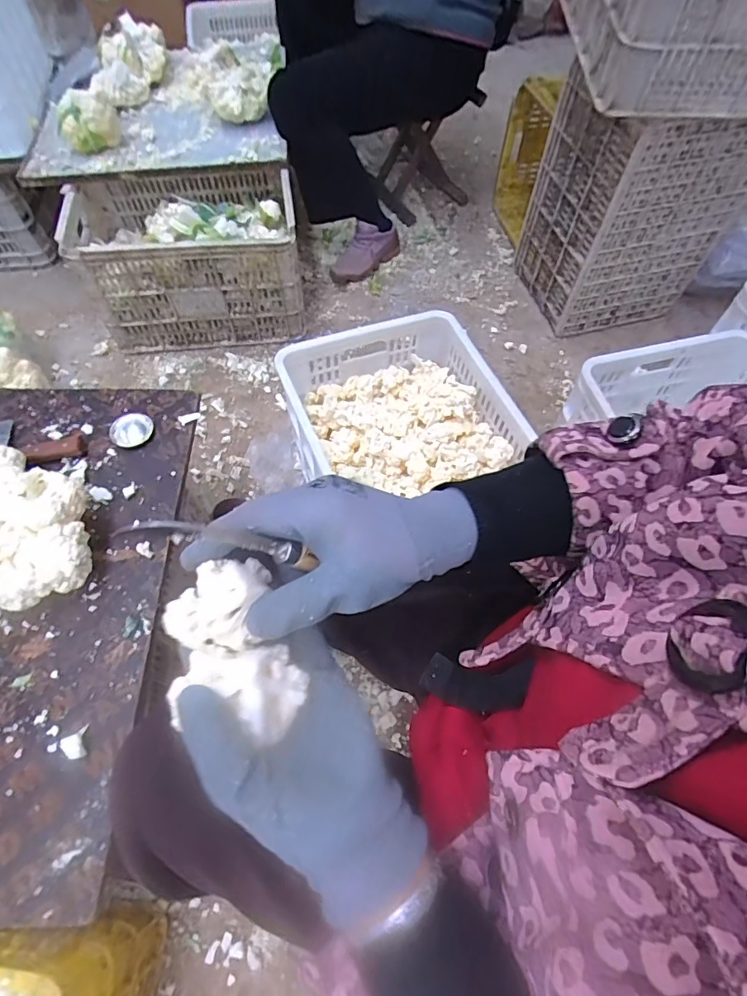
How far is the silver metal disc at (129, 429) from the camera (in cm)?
78.3
